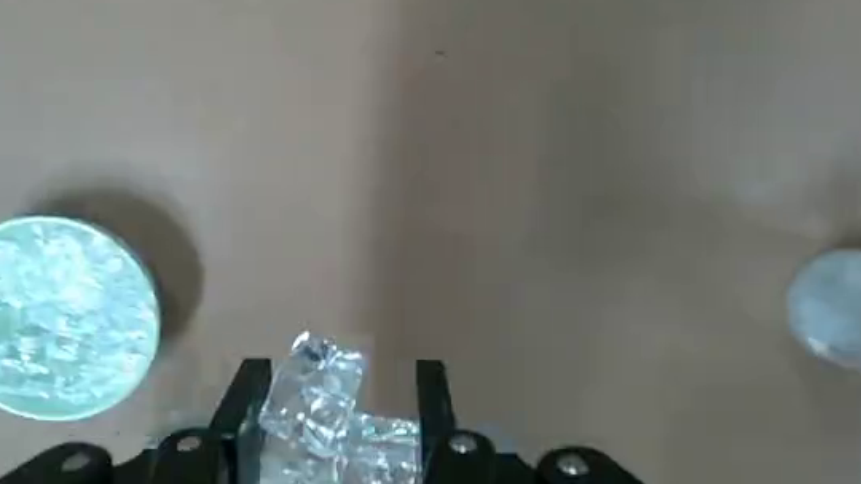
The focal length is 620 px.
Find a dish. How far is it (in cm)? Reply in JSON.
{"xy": [48, 316], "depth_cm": 40.7}
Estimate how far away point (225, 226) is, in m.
0.440
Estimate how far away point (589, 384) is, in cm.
47.2
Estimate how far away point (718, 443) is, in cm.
48.7
